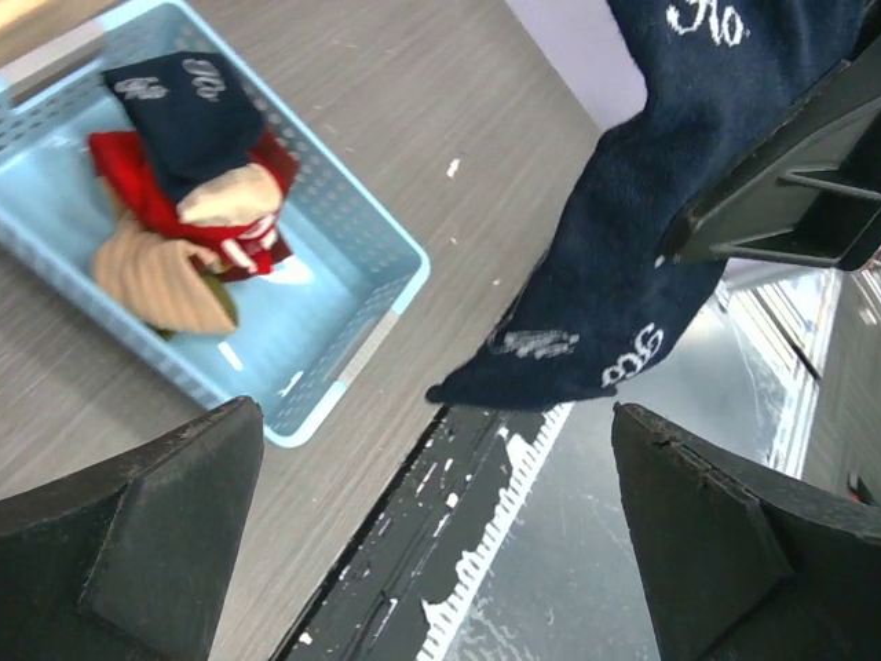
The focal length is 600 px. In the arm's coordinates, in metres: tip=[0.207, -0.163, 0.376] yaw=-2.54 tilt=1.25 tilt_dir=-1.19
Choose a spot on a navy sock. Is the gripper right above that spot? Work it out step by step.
Navy sock: at (198, 124)
Spot straight below the gripper: (167, 484)
Offset right in the picture ≈ -0.029 m, after correcting for the viewing angle (in raw pixels, the point is right of the landing spot)
Offset up in the picture ≈ 0.240 m
Picture right, in the arm's axes = (cos(yaw), sin(yaw)) = (cos(-2.54), sin(-2.54)) = (-0.824, -0.566)
Picture up, in the arm's axes = (-sin(yaw), cos(yaw)) = (0.566, -0.824)
Move = offset right × picture right + offset up × picture up = -0.029 × (-0.824, -0.566) + 0.240 × (0.566, -0.824) = (0.160, -0.181) m
New position = tip + move = (0.207, -0.163) + (0.160, -0.181) = (0.367, -0.344) m
Distance to move = √(0.160² + (-0.181)²) = 0.242 m
Lined up (within 0.02 m)? 0.242 ≥ 0.02, so no
